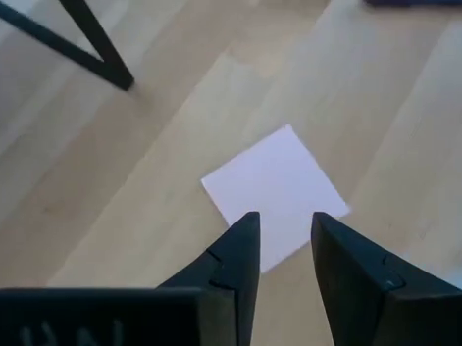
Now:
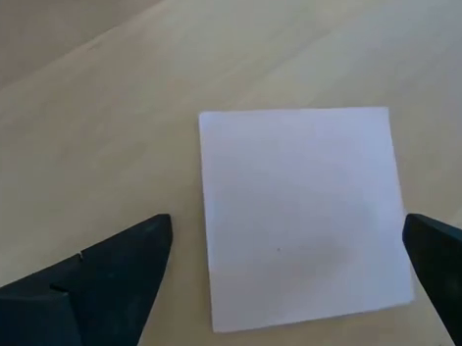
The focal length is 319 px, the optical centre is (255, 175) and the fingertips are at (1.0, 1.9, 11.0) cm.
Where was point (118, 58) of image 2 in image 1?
[173, 143]
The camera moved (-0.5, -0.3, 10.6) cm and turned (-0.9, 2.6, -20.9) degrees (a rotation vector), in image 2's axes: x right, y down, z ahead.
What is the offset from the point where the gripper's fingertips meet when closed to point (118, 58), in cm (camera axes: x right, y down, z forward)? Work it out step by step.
Same point in image 1: (173, 143)
Lens distortion: small
Without the rotation = (173, 143) rotated by (0.9, -2.6, 20.9) degrees = (176, 107)
Parallax in x = 176 − 118 = 58 px
Pixels from centre = 176 − 255 = -79 px
Depth = (focal length × move right − pixels from centre × move ahead) / parallax = (319 × (-0.5) − (-79) × 10.6) / 58 = (-159.5 − (-837.4)) / 58 = 677.9 / 58 = 11.7 cm
Right of the camera = (x − centre x) × depth / focal length = (118 − 255) × 11.7 / 319 = -5.0 cm
Down from the camera = (y − centre y) × depth / focal length = (58 − 175) × 11.7 / 319 = -4.3 cm
From the fingertips = (right, down, depth) − fingertips = (-5.0, -4.3, 11.7) − (1.0, 1.9, 11.0) = (-6.0, -6.2, 0.7) cm
Would the fingertips close on that exact spot? no
